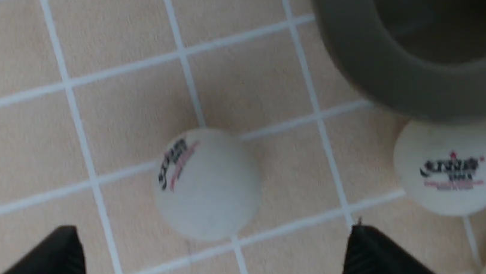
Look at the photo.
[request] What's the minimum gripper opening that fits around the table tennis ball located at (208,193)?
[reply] Around 3.8 centimetres across.
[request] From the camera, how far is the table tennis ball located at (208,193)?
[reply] Roughly 18.1 centimetres.
